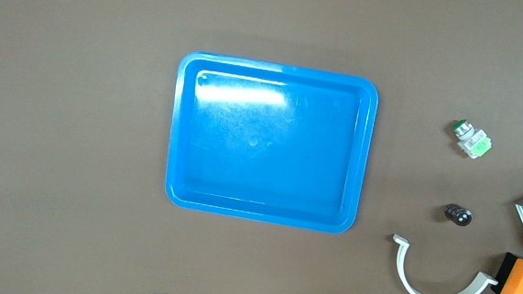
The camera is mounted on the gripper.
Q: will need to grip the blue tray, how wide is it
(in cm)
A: Approximately 33.3 cm
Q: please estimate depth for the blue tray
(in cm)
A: Approximately 62.1 cm
